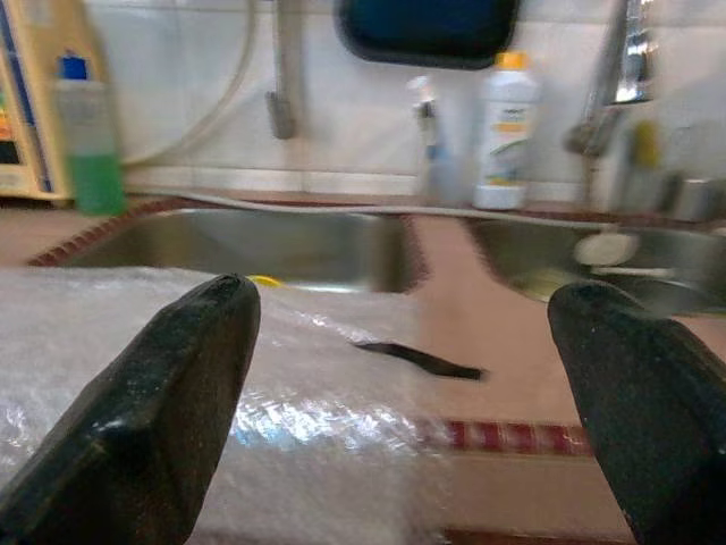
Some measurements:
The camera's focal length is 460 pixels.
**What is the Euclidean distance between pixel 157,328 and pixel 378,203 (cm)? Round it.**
roughly 66 centimetres

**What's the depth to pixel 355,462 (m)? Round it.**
roughly 0.25 metres

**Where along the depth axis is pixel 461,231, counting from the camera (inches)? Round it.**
roughly 24 inches

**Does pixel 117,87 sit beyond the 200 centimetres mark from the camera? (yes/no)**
no

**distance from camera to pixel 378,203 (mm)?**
roughly 718 millimetres

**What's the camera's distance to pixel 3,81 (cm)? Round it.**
roughly 56 centimetres

